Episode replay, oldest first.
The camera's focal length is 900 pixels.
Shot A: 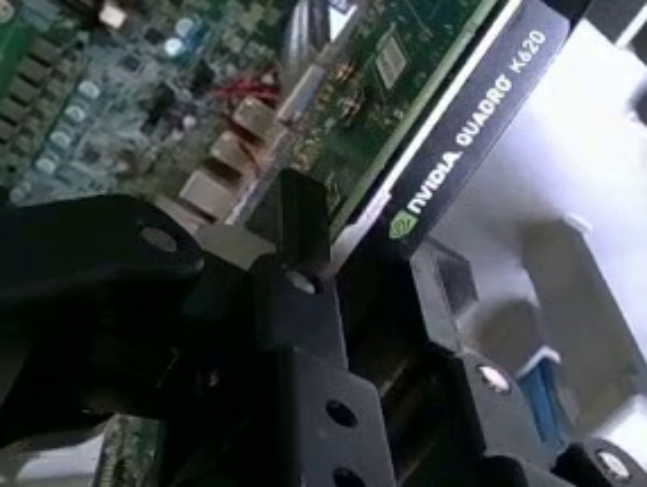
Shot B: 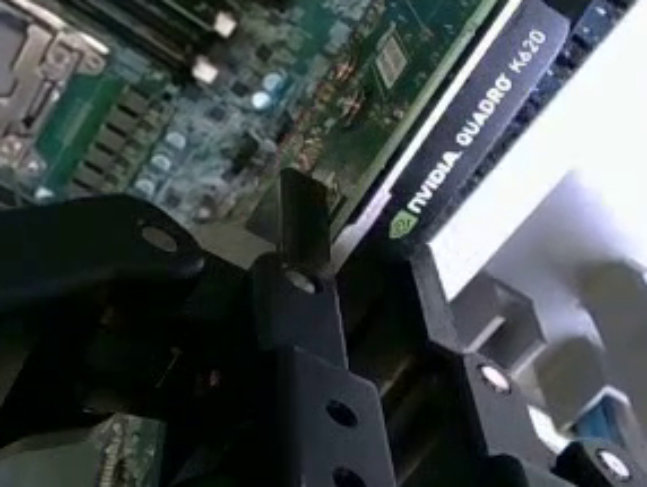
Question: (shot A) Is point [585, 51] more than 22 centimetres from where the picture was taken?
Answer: yes

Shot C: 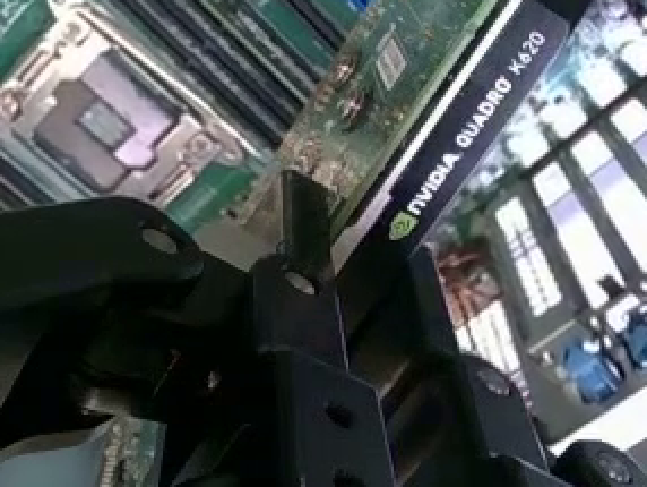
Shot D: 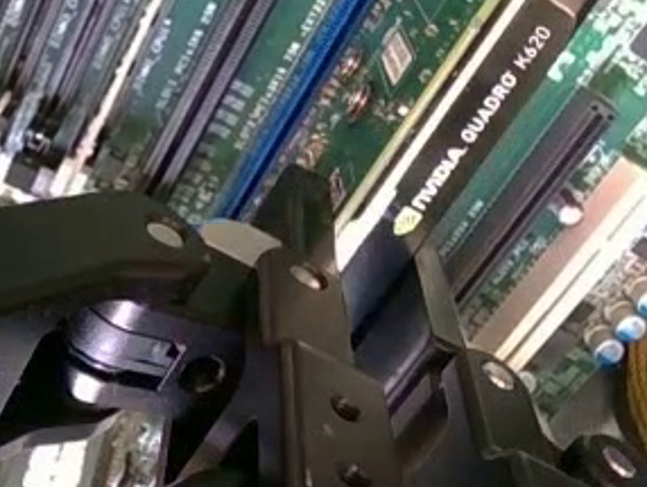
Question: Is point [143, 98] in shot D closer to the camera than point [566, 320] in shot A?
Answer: yes

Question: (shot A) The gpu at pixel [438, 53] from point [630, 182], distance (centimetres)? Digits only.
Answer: 31.2

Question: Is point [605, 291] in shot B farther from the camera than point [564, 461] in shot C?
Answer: yes

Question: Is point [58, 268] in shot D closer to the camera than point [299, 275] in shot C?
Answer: yes

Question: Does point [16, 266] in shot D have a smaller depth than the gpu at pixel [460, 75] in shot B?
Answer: yes

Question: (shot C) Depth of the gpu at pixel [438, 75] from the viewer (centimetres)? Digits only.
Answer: 13.2

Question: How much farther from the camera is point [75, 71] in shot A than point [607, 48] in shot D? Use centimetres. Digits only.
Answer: 16.1

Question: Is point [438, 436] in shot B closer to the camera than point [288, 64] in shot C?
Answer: yes

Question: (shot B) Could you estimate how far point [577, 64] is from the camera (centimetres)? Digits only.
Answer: 22.5

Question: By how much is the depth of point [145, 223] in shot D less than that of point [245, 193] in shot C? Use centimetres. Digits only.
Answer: 28.8

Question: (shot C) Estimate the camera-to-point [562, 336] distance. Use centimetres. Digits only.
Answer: 30.5

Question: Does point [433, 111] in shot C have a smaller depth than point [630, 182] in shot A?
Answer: yes

